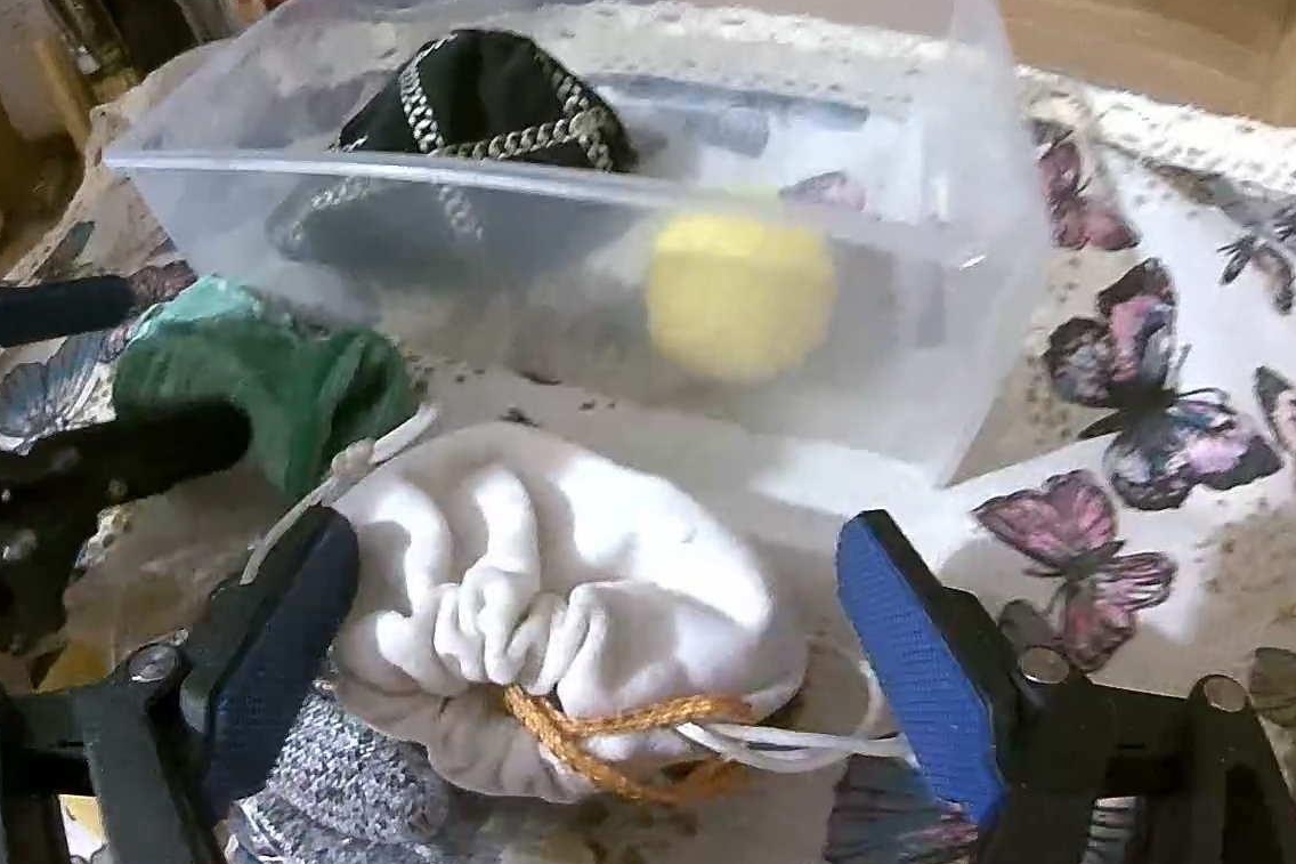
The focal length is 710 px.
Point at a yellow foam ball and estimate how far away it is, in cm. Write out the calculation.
Position in the image: (736, 290)
Endpoints: (647, 283), (830, 316)
Size in the image = √((830 - 647)² + (316 - 283)²) = 186 px
Real size ≈ 3.7 cm
Distance from the camera = focal length · real size / size in the image = 710 · 3.7 / 186 = 14.1 cm
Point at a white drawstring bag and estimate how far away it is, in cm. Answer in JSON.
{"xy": [520, 558], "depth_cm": 10.5}
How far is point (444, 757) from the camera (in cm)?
9.3
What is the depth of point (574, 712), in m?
0.091
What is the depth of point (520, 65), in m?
0.213
